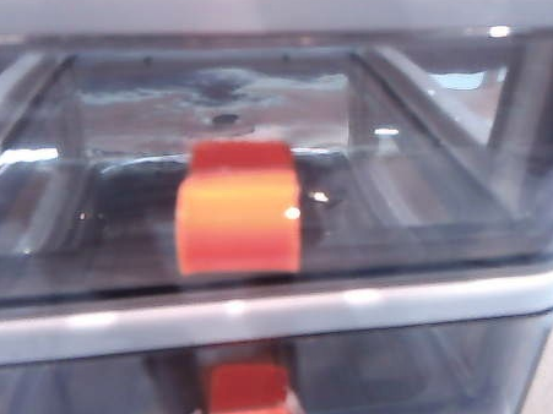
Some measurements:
Taking depth into account, what's the distance between the spot at x=508, y=286 and the spot at x=206, y=110? Report lengths in cm. Answer: 6.3 cm or so.
When you look at this photo, can you tell me which of the two, the spot at x=305, y=14 or the spot at x=508, y=286, is positioned farther away from the camera that took it? Answer: The spot at x=508, y=286 is farther.
Tell me the distance from the viewpoint to the spot at x=28, y=30. Report lengths in cm. Answer: The camera is 6.6 cm from the spot at x=28, y=30.
Depth reading at the spot at x=507, y=162? Report lengths in cm. Answer: 9.2 cm from the camera.
Quick one: depth of the spot at x=206, y=110? Report lengths in cm. Answer: I'd say 7.7 cm.
